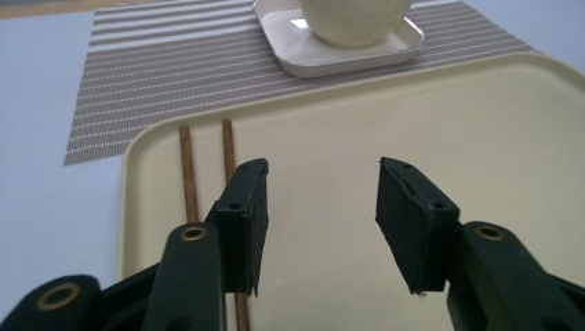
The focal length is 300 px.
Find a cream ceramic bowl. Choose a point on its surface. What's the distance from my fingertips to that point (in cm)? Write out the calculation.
Where the fingertips would meet: at (318, 185), depth ≈ 11.4 cm
Cream ceramic bowl: at (352, 24), depth ≈ 26.4 cm
Ahead = object depth − fingertip depth = 26.4 − 11.4 = 15.0 cm
Right of the fingertips ≈ 4.3 cm
Down from the fingertips ≈ -13.2 cm
Distance = √(ahead² + right² + down²) = √(15.0² + 4.3² + (-13.2)²) = 20.4 cm
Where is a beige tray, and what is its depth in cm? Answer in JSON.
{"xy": [480, 120], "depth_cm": 23.9}
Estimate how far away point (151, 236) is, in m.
0.17
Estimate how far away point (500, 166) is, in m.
0.21
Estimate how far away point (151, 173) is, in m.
0.20
